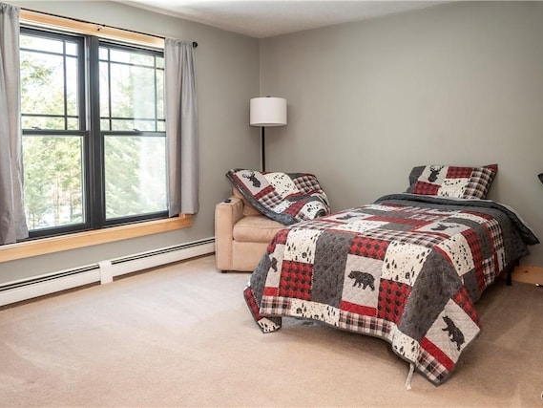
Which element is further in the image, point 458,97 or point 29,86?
point 458,97

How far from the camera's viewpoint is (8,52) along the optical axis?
329 centimetres

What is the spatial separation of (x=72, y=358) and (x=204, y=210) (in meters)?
2.51

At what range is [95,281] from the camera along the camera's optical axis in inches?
157

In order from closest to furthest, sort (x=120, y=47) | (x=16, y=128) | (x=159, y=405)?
(x=159, y=405), (x=16, y=128), (x=120, y=47)

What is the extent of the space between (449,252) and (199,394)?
4.55 ft

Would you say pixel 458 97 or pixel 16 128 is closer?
pixel 16 128

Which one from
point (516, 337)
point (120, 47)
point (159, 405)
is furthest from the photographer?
point (120, 47)

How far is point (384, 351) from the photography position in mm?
2636

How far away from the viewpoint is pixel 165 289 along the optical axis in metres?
3.82

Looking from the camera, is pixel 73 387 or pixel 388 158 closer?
pixel 73 387

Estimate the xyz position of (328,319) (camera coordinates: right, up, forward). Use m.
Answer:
(0.30, -0.61, 2.67)

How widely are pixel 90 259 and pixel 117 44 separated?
5.82 ft

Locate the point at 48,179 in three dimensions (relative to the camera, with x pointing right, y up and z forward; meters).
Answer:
(-1.67, 0.19, 3.76)

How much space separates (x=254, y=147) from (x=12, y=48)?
270cm

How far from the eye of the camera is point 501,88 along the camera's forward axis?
4034mm

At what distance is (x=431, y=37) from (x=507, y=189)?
1.45 metres

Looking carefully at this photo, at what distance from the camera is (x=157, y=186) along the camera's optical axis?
4.58 metres

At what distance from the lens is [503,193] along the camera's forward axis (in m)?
4.07

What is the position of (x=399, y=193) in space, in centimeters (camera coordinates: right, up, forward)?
(111, 9, 437)

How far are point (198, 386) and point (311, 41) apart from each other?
3.83 m

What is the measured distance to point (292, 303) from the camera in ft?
9.16

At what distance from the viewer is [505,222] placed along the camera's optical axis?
3.51m
